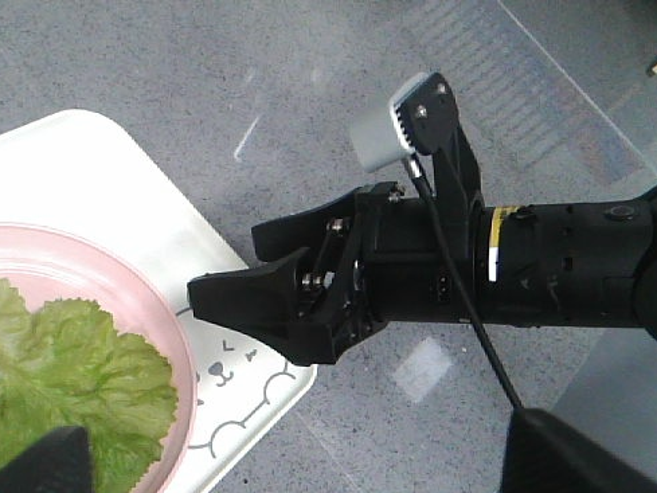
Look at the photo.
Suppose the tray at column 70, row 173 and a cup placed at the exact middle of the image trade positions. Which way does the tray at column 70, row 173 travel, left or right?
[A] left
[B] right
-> B
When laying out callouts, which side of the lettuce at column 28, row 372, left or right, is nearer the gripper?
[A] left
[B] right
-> B
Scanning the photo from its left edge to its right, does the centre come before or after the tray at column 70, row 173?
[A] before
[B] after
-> B
